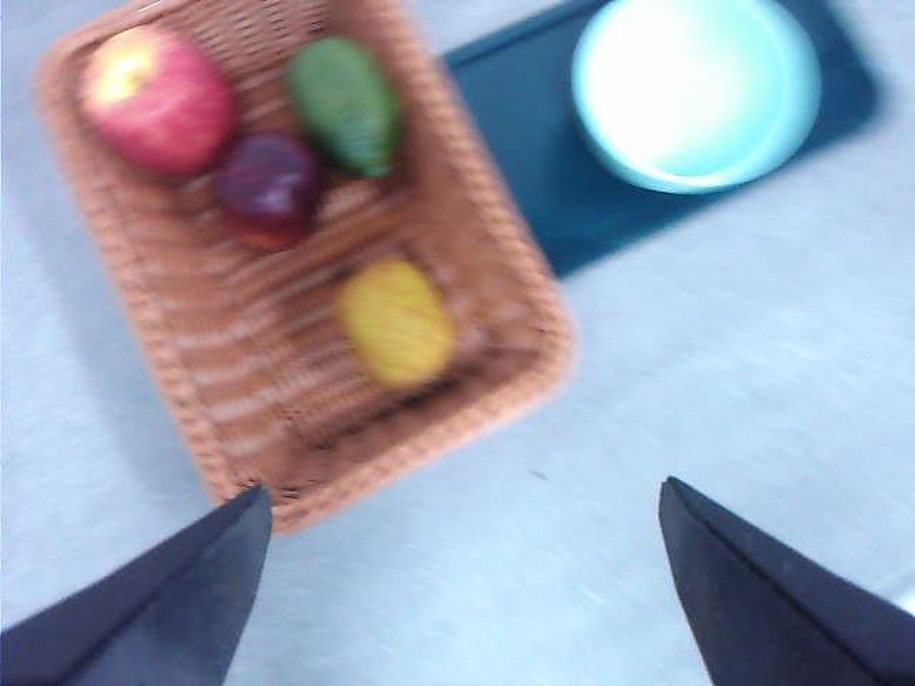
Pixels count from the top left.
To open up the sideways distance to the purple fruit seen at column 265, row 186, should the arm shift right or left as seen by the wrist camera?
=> Right
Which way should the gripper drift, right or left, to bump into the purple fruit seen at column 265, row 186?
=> Left
